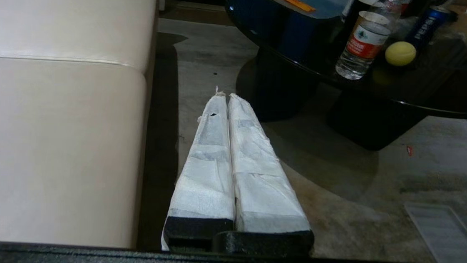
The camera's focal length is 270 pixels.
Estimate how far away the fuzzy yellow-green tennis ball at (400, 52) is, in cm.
69.1
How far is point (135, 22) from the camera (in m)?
0.711
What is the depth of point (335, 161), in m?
1.043
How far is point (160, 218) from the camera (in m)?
0.777
